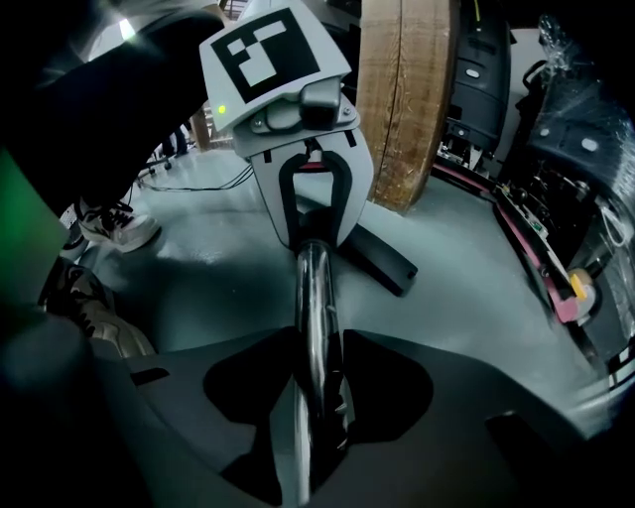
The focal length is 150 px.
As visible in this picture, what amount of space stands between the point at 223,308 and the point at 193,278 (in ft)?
0.251

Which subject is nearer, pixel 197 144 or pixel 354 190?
pixel 354 190

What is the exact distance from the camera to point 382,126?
0.209 m

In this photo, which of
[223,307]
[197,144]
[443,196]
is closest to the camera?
[223,307]

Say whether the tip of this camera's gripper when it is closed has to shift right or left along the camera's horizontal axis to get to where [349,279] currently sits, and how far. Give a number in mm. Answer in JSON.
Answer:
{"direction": "right", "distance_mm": 46}

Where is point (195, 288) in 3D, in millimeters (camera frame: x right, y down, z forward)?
(-166, 44, 167)

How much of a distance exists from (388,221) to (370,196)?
0.079 m

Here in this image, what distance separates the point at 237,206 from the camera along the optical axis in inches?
11.71

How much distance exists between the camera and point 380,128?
0.699 feet

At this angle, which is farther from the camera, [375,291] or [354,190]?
[375,291]

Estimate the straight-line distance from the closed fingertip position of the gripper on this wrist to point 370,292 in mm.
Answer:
98

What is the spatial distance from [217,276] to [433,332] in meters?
0.281

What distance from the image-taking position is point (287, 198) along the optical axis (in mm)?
120

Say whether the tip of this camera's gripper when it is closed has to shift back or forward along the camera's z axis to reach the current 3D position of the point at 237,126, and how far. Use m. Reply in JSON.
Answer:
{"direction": "back", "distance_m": 0.022}

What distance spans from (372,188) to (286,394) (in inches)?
14.35

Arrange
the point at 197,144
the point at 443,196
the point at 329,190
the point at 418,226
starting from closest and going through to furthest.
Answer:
the point at 418,226, the point at 329,190, the point at 443,196, the point at 197,144

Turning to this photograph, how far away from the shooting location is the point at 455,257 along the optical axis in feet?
0.714

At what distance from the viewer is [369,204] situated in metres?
0.310

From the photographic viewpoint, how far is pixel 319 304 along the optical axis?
0.108 m

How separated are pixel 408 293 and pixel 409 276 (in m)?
0.022

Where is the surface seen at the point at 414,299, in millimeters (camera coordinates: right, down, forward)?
(121, 55, 168)

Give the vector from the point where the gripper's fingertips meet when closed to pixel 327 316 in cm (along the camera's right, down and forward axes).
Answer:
(1.4, -0.9, -0.2)

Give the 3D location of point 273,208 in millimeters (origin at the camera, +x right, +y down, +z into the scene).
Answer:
(-38, -39, 119)

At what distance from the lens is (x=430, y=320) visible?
5.81 inches

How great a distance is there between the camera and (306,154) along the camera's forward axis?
104 millimetres

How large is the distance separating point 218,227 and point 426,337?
0.361 m

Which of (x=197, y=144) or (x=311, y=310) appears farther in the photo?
(x=197, y=144)
